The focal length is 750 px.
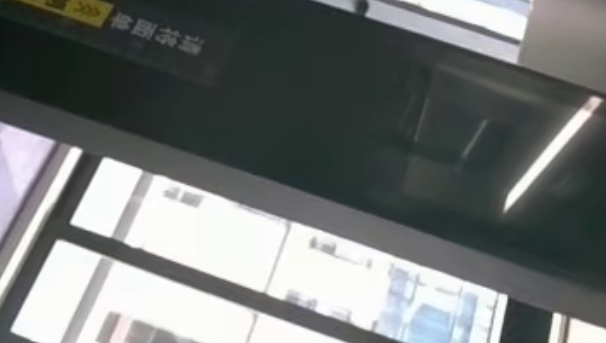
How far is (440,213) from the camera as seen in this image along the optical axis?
1.464ft

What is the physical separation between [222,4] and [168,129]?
0.104 m

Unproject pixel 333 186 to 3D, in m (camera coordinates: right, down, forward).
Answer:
(0.016, 0.009, 0.444)

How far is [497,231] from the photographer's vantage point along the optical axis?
1.465 feet

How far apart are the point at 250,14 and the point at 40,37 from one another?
5.34 inches

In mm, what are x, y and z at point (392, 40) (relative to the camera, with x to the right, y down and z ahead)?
(55, -83, 508)

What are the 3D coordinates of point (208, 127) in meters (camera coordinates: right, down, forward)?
(-0.058, -0.026, 0.451)

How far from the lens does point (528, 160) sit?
0.475 m

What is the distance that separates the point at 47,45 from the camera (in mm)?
465

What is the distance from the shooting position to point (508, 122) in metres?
0.488

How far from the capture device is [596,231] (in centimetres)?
45.7

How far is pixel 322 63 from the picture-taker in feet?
1.607

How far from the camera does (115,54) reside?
0.469 meters

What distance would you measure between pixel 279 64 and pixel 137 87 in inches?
3.56

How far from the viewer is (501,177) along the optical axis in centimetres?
46.6
